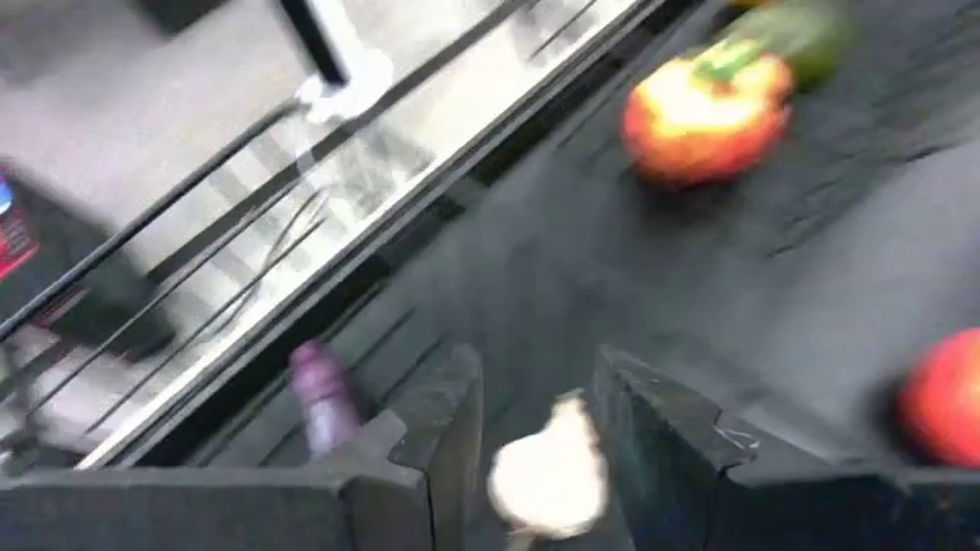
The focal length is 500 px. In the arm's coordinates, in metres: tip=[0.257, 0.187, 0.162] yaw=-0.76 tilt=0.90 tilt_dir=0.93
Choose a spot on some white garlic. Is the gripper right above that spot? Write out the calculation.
White garlic: at (547, 478)
Going straight down, the gripper lands at: (561, 469)
Gap right in the image ≈ -0.006 m
Gap up in the image ≈ -0.003 m
Image right, in the arm's axes = (cos(yaw), sin(yaw)) = (cos(-0.76), sin(-0.76)) = (0.725, -0.689)
Image up, in the arm's axes = (-sin(yaw), cos(yaw)) = (0.689, 0.725)
Move = gap right · image right + gap up · image up = -0.006 · (0.725, -0.689) + (-0.003) · (0.689, 0.725) = (-0.006, 0.002) m
Goal = tip + move = (0.257, 0.187) + (-0.006, 0.002) = (0.251, 0.189) m
Distance to move = √((-0.006)² + 0.002²) = 0.006 m
Lined up (within 0.02 m)? 0.006 < 0.02, so yes
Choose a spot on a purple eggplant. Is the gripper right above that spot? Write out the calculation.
Purple eggplant: at (322, 395)
Going straight down, the gripper lands at: (561, 469)
Gap right in the image ≈ -0.119 m
Gap up in the image ≈ 0.039 m
Image right, in the arm's axes = (cos(yaw), sin(yaw)) = (cos(-0.76), sin(-0.76)) = (0.725, -0.689)
Image up, in the arm's axes = (-sin(yaw), cos(yaw)) = (0.689, 0.725)
Move = gap right · image right + gap up · image up = -0.119 · (0.725, -0.689) + 0.039 · (0.689, 0.725) = (-0.059, 0.110) m
Goal = tip + move = (0.257, 0.187) + (-0.059, 0.110) = (0.198, 0.297) m
Distance to move = √((-0.059)² + 0.110²) = 0.125 m
Lined up (within 0.02 m)? 0.125 ≥ 0.02, so no
